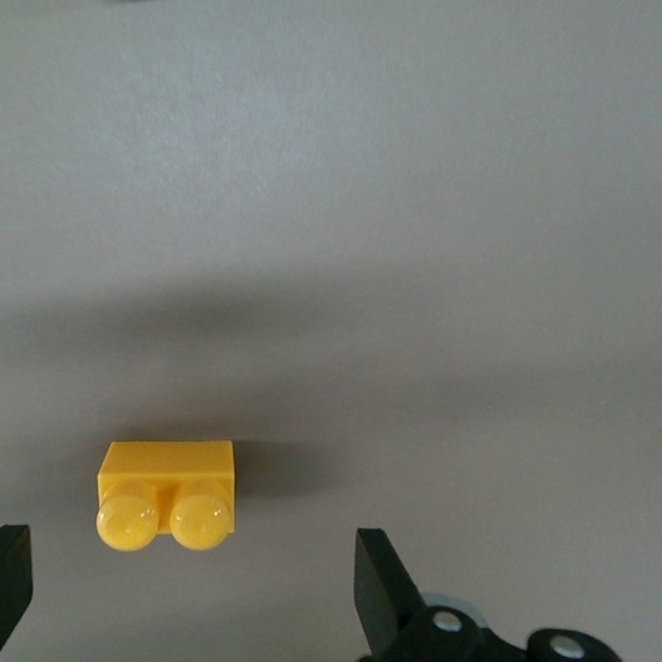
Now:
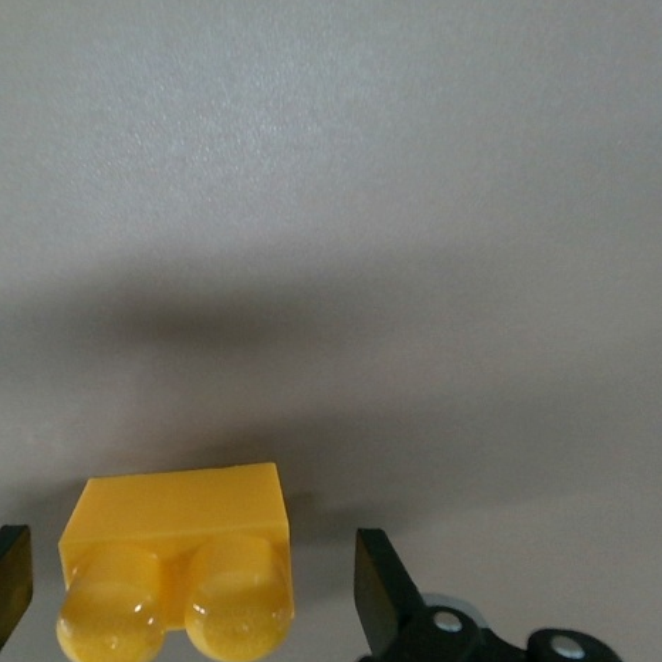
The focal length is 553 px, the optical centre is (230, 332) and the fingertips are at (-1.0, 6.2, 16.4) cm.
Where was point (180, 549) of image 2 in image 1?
[169, 484]
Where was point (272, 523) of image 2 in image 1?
[225, 474]
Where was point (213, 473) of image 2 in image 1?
[192, 444]
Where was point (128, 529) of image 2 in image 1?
[139, 471]
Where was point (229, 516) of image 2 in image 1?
[200, 468]
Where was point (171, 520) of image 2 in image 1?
[165, 468]
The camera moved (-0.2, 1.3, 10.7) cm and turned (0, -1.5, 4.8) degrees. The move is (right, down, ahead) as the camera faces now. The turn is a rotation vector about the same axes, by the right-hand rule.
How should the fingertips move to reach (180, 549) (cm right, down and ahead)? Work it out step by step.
Match in image 1: (169, 484)
Lens distortion: small
Without the rotation = (169, 484) rotated by (0, 1.5, -4.8) degrees = (196, 488)
Disparity in y = 488 - 549 = -61 px
Pixels from centre = 488 - 332 = 156 px
Depth = (focal length * move down - pixels from centre * move ahead) / disparity = (553 * 1.3 - 156 * 10.7) / (-61) = (718.9 - 1669.2) / (-61) = -950.3 / (-61) = 15.6 cm
Right of the camera = (x - centre x) * depth / focal length = (180 - 230) * 15.6 / 553 = -1.4 cm
Down from the camera = (y - centre y) * depth / focal length = (549 - 332) * 15.6 / 553 = 6.1 cm
Offset = (right, down, depth) - fingertips = (-1.4, 6.1, 15.6) - (-1.0, 6.2, 16.4) = (-0.4, -0.1, -0.8) cm
Is that point where the fingertips would close? yes
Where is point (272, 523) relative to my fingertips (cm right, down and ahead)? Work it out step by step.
Match in image 1: (225, 474)
Lens distortion: small
Without the rotation = (225, 474) rotated by (0, 1.5, -4.8) degrees = (251, 473)
Disparity in y = 473 - 523 = -50 px
Pixels from centre = 473 - 332 = 141 px
Depth = (focal length * move down - pixels from centre * move ahead) / disparity = (553 * 1.3 - 141 * 10.7) / (-50) = (718.9 - 1508.7) / (-50) = -789.8 / (-50) = 15.8 cm
Right of the camera = (x - centre x) * depth / focal length = (272 - 230) * 15.8 / 553 = 1.2 cm
Down from the camera = (y - centre y) * depth / focal length = (523 - 332) * 15.8 / 553 = 5.5 cm
Offset = (right, down, depth) - fingertips = (1.2, 5.5, 15.8) - (-1.0, 6.2, 16.4) = (2.2, -0.7, -0.6) cm
Is that point where the fingertips would close? maybe
